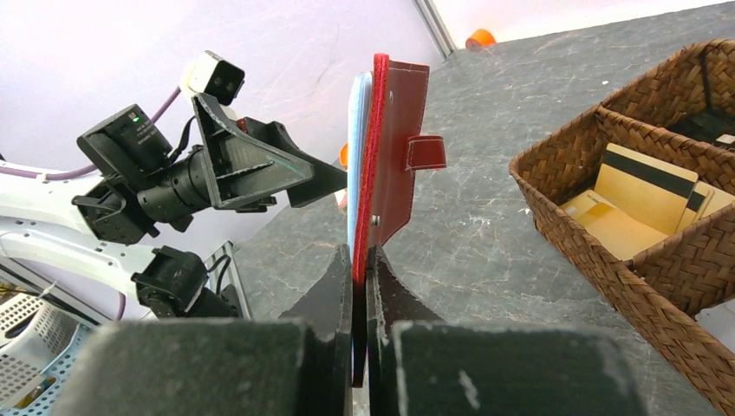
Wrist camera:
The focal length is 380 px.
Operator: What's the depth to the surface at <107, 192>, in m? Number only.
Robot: 0.407
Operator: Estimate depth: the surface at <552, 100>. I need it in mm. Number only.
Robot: 513
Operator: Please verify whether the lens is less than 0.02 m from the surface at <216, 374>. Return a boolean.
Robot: false
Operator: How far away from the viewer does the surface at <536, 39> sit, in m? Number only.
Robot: 0.684
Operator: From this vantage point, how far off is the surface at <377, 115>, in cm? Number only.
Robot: 10.4
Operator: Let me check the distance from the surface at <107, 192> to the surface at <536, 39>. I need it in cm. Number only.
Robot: 72.0
